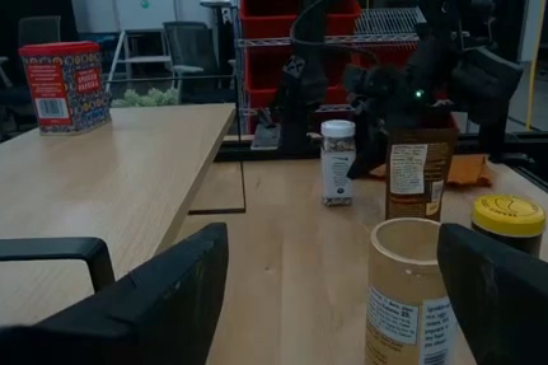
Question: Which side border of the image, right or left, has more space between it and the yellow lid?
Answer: left

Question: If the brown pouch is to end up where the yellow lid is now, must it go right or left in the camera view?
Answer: right

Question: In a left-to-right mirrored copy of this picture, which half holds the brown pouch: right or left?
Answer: left

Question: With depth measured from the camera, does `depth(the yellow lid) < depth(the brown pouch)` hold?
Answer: yes

